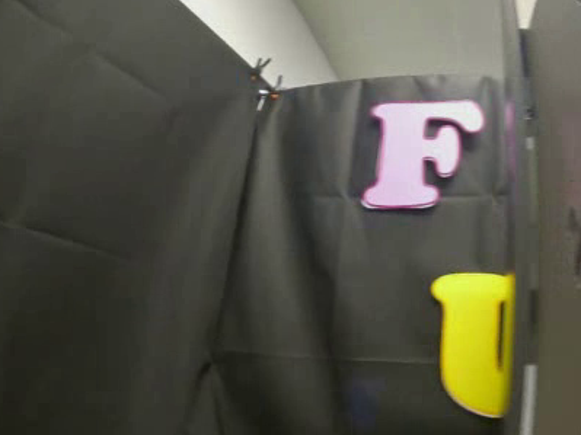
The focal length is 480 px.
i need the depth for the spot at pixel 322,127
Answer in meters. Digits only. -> 1.333
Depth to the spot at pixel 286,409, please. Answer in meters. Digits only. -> 1.054
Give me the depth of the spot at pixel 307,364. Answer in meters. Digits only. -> 1.075
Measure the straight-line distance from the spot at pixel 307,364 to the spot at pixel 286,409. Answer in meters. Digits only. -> 0.142
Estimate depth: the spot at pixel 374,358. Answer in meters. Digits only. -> 1.007
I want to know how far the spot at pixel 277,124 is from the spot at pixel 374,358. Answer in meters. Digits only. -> 0.837
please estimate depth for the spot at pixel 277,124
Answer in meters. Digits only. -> 1.413
